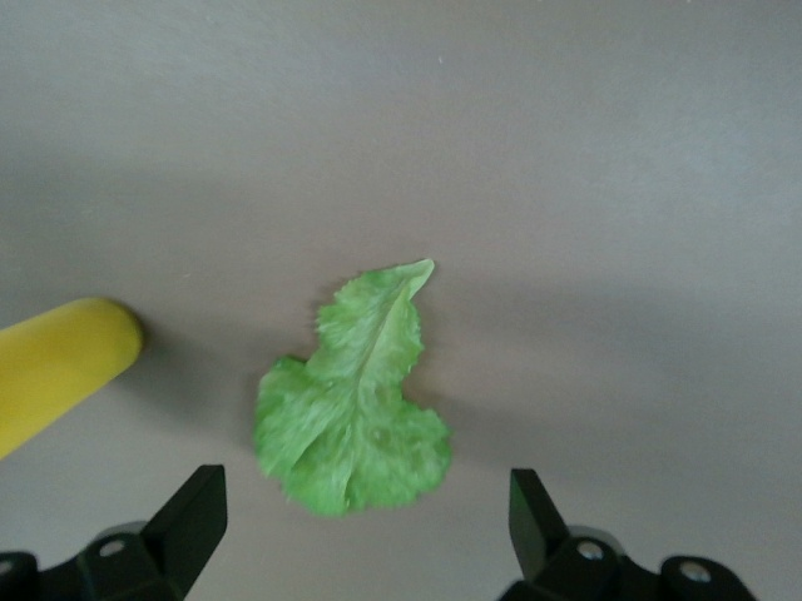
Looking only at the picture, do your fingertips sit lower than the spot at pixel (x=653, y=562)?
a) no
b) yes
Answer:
a)
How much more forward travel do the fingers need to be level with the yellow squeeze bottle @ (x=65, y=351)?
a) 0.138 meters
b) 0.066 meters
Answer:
b)
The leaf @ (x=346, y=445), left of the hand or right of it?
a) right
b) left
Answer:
b)
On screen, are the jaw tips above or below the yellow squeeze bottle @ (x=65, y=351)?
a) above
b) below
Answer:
b)
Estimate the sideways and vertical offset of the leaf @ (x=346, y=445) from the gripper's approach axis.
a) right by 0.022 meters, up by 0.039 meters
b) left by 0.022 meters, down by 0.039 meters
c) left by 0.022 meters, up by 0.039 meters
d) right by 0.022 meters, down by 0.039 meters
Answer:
b)
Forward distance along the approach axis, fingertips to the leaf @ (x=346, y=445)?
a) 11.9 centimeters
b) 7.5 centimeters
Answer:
a)
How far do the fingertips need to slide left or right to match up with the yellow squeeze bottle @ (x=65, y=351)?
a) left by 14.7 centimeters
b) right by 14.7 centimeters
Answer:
a)
